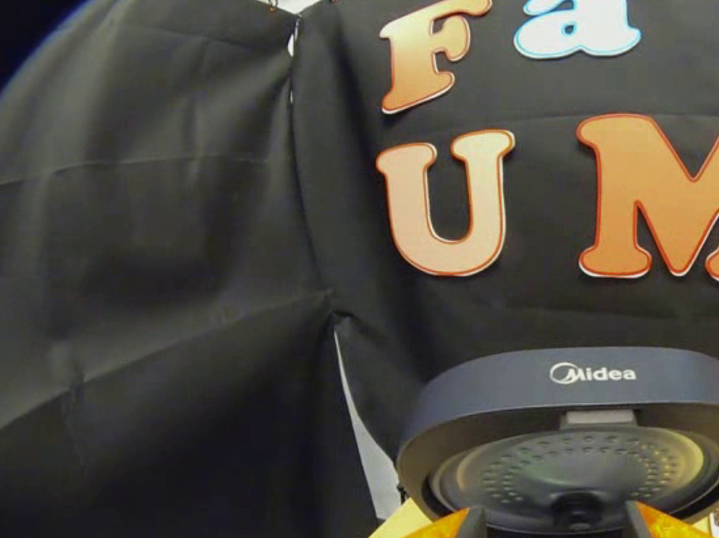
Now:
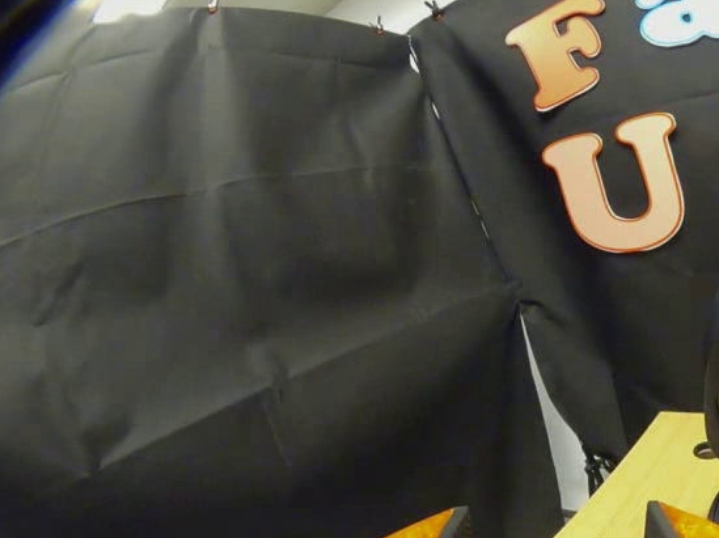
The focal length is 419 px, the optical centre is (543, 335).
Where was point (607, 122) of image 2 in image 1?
[447, 133]
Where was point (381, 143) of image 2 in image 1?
[221, 131]
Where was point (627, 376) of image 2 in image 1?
hidden
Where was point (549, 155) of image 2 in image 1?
[383, 161]
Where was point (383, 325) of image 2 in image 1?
[182, 334]
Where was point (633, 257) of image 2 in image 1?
[447, 281]
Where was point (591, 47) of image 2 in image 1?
[457, 50]
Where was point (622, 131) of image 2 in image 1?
[458, 145]
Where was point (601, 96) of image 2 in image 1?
[450, 104]
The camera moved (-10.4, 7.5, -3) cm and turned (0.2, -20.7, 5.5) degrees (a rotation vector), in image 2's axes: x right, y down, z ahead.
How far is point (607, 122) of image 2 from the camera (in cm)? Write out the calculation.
Same point in image 1: (447, 133)
Lens distortion: too large to triangulate
Depth ≈ 80.1 cm
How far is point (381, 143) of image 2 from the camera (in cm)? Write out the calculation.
Same point in image 1: (221, 131)
Lens distortion: too large to triangulate
Depth ≈ 85.2 cm
